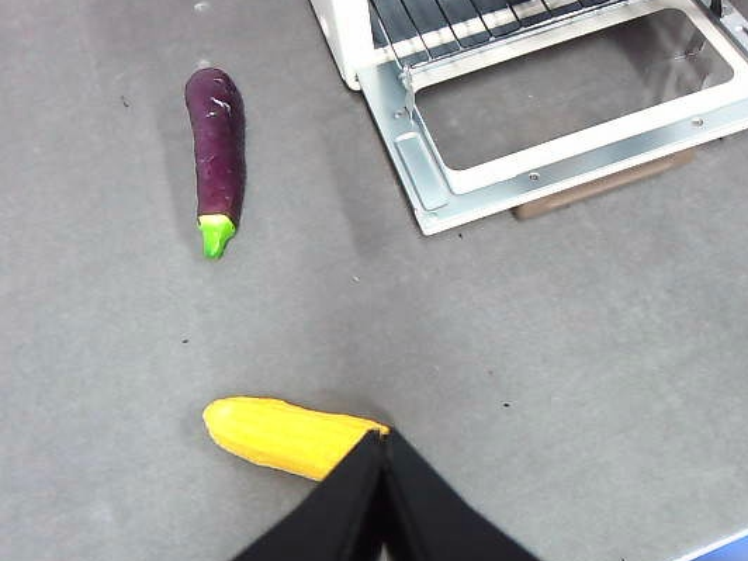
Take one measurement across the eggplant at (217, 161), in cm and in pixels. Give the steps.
Actual size ≈ 3.8 cm
Edges: (195, 164), (243, 159)
Size in the image = √((243 - 195)² + (164 - 159)²) = 48 px
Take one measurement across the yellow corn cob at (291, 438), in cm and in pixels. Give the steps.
Actual size ≈ 3.9 cm
Edges: (285, 469), (299, 408)
Size in the image = √((299 - 285)² + (469 - 408)²) = 63 px
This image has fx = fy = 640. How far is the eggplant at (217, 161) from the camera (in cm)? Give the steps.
Depth = focal length · actual size / size in the image = 640 · 3.8 / 48 = 50.7 cm
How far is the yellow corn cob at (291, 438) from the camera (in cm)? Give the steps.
Depth = focal length · actual size / size in the image = 640 · 3.9 / 63 = 39.6 cm
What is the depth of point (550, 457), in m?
0.41
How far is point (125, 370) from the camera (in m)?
0.47
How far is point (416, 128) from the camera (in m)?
0.47
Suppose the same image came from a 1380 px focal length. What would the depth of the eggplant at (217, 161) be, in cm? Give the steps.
Depth = focal length · actual size / size in the image = 1380 · 3.8 / 48 = 109.2 cm
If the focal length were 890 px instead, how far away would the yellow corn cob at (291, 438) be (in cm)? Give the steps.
Depth = focal length · actual size / size in the image = 890 · 3.9 / 63 = 55.1 cm
